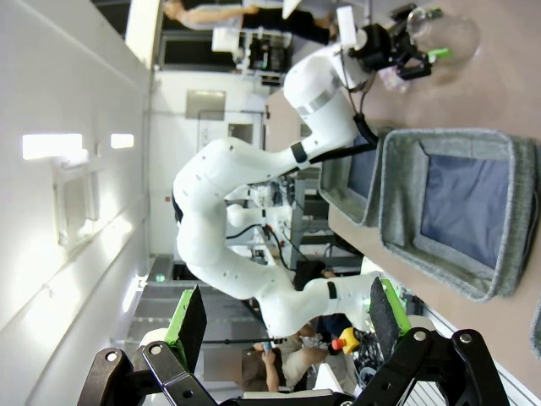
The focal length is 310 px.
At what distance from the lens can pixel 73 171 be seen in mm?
2437

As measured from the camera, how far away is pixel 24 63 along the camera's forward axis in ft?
4.656

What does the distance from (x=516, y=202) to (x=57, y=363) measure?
2.892 m

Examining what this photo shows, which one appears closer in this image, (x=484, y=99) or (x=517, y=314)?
(x=517, y=314)

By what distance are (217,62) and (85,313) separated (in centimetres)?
485.5

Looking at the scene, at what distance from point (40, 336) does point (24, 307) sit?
0.308 metres

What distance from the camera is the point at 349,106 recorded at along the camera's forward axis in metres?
0.565

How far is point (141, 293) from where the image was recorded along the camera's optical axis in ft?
14.158

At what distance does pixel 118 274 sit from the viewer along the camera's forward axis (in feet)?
12.120

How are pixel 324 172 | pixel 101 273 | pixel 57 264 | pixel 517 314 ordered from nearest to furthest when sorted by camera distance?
pixel 517 314, pixel 324 172, pixel 57 264, pixel 101 273

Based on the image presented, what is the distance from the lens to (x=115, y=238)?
3.605 metres

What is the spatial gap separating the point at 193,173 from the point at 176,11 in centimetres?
278.1

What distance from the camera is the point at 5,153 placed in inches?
54.90

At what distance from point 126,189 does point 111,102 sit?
1.292 metres

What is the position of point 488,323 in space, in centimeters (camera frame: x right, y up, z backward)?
(33.8, -17.3, -36.8)

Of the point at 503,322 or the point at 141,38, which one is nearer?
the point at 503,322

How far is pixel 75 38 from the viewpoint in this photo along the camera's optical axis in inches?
81.82

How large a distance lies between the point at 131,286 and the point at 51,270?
236.9 centimetres

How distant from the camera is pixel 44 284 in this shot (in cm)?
186.4

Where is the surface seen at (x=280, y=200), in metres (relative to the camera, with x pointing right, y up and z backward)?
(0.073, 0.073, -2.041)

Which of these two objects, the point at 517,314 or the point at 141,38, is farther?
the point at 141,38

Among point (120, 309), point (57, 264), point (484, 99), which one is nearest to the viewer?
point (484, 99)

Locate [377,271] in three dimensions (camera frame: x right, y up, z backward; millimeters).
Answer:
(355, -199, -957)
